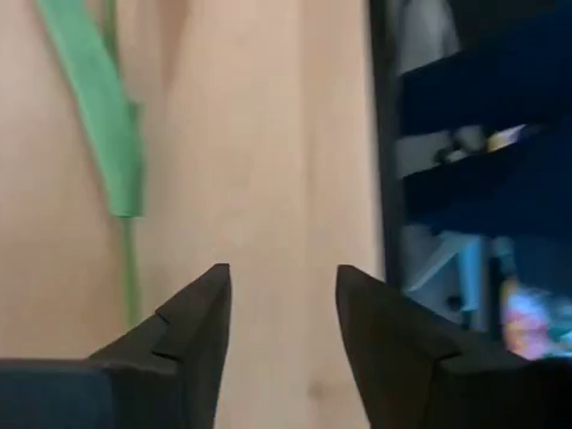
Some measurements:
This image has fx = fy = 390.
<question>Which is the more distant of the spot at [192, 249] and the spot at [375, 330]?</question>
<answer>the spot at [192, 249]</answer>
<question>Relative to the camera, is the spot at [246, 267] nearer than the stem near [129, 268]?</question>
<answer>no</answer>
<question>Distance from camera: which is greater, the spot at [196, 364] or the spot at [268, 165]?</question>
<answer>the spot at [268, 165]</answer>
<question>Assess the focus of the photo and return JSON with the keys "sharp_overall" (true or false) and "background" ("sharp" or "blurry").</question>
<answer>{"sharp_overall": false, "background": "blurry"}</answer>
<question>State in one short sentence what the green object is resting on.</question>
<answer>The green object is on the light wooden tabletop.</answer>
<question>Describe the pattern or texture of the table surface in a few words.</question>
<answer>Pale, faint wood grain</answer>
